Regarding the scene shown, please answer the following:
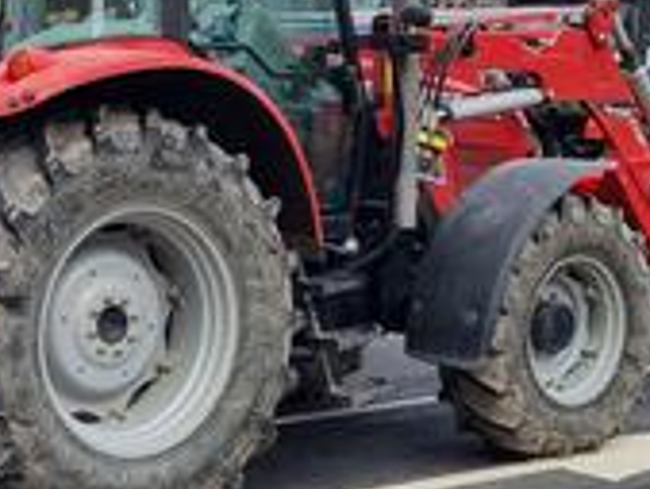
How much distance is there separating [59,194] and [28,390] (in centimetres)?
63

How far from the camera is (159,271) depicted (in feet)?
21.5

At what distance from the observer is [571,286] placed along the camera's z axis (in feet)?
25.1

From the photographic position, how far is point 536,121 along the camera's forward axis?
8.94 m

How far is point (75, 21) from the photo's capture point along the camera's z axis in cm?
648

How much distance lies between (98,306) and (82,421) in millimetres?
390

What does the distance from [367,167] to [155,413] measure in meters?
1.50

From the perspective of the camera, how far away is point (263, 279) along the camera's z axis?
6.49m

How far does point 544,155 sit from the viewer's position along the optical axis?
29.2 ft

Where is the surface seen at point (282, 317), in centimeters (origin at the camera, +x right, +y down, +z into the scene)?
(-15, 25, 655)

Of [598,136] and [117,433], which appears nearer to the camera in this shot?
[117,433]

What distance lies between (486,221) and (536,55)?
149 centimetres

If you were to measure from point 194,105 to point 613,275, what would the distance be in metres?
1.97

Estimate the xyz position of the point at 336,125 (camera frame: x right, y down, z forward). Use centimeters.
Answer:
(4, -46, 731)

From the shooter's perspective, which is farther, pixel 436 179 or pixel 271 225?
pixel 436 179

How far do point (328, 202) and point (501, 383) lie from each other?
930mm

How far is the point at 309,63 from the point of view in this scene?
715 centimetres

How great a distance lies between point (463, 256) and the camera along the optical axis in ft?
23.7

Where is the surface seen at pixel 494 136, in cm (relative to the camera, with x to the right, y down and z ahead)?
(74, -48, 857)

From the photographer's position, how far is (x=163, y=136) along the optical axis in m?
6.28
